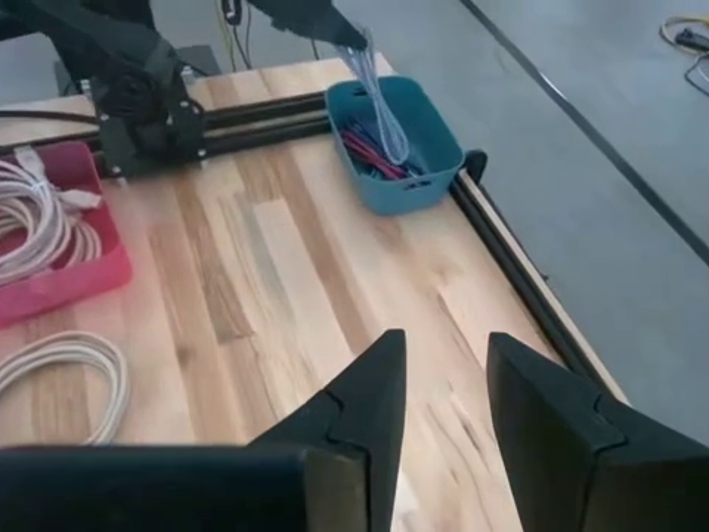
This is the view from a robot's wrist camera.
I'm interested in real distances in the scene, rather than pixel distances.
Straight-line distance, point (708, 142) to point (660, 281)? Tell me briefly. The 3D distance between point (708, 142) and point (660, 281) comes to 1.05m.
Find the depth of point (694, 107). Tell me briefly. Looking through the camera, point (694, 107) is about 2.43m away.
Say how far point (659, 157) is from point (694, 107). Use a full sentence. In the real scene, point (659, 157) and point (694, 107) are separated by 0.58m, point to point.
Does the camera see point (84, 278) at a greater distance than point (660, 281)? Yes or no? No
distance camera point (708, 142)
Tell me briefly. The distance between the lens and point (708, 142) is 2.26m.
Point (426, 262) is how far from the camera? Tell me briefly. The distance between the lens and point (426, 262) is 0.63m.
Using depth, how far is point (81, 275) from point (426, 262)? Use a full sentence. The actual distance between point (81, 275) and point (426, 262) is close to 0.39m.
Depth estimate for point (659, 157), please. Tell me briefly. The range from the camera to point (659, 157) is 2.17m.
